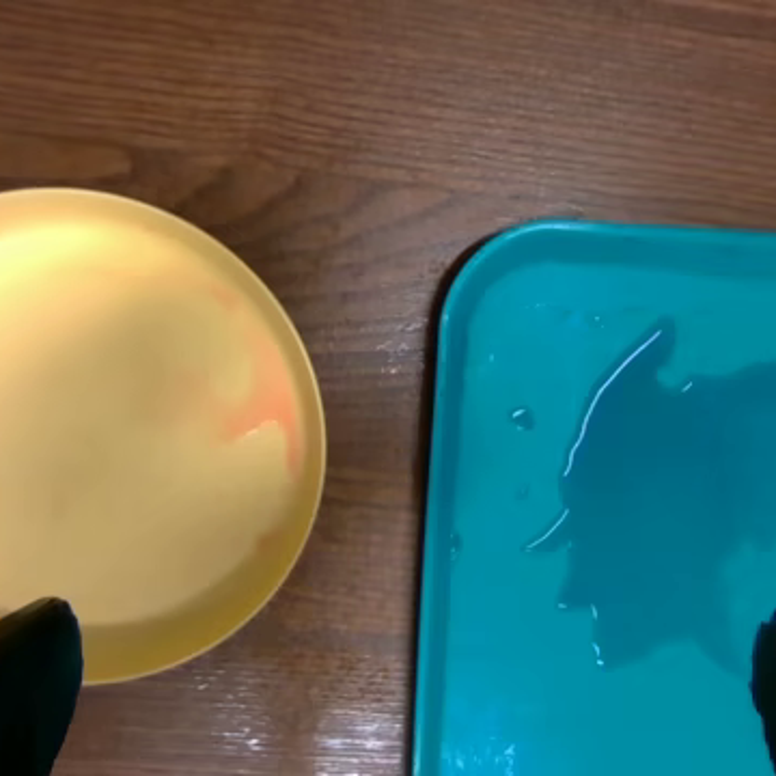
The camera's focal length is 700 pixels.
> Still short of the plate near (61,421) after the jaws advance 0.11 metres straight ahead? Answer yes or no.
Yes
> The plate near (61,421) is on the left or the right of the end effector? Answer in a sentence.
To center on the plate near (61,421), the arm must translate left.
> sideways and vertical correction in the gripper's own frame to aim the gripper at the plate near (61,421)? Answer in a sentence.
Aligning the claw with the plate near (61,421) in the gripper frame takes 0.141 metres to the left and 0.060 metres down.
